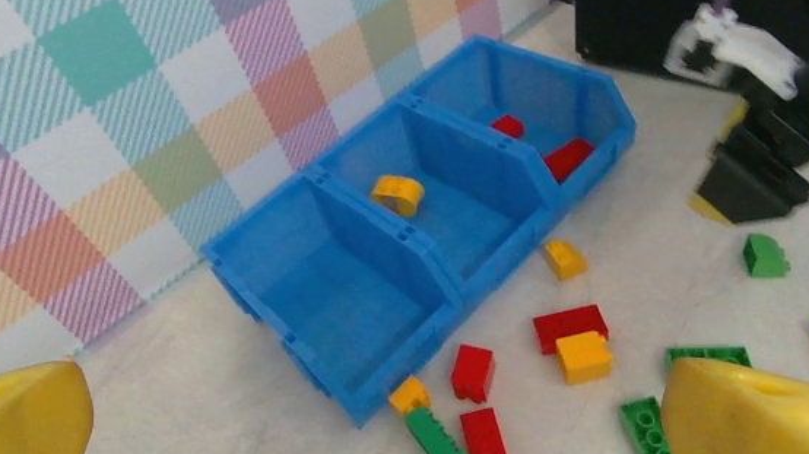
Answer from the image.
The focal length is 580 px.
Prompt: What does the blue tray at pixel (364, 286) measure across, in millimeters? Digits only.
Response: 249

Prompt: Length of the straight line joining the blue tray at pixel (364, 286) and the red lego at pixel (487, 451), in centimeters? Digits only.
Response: 23.3

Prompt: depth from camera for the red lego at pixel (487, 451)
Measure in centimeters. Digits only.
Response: 48.8

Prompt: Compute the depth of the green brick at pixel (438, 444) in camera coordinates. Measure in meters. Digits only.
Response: 0.492

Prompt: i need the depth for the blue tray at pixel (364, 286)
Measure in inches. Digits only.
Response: 26.2

